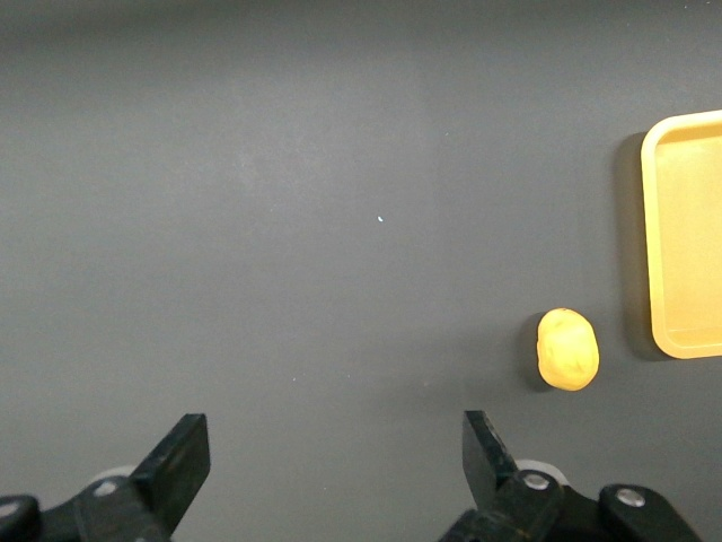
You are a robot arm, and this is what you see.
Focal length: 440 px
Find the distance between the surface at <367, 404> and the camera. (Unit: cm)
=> 53 cm.
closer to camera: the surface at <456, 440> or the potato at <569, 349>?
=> The potato at <569, 349>.
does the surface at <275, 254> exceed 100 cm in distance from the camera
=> No.
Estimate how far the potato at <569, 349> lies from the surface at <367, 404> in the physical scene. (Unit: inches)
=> 9 in.
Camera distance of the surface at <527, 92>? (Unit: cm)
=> 49 cm.
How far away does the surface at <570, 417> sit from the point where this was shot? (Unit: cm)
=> 52 cm.
